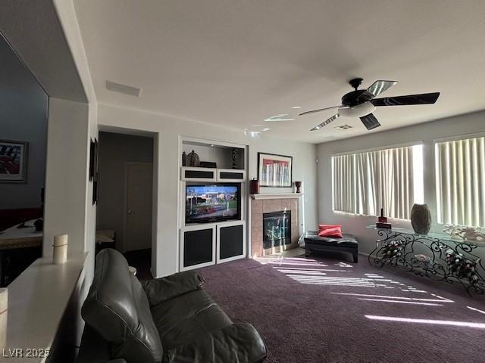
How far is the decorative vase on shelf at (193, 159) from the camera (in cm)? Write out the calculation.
Opposite edges: (192, 149), (192, 166)
Physical size ~ 29.7 cm
Size in the image = 166 - 149 = 17 px
Focal length ~ 220 px
Distance from the camera = focal length * physical size / size in the image = 220 * 29.7 / 17 = 384.4 cm
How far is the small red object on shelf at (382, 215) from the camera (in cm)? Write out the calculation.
Opposite edges: (382, 207), (381, 223)
Physical size ~ 28.2 cm
Size in the image = sqrt((382 - 381)**2 + (223 - 207)**2) = 16 px
Distance from the camera = focal length * physical size / size in the image = 220 * 28.2 / 16 = 387.8 cm
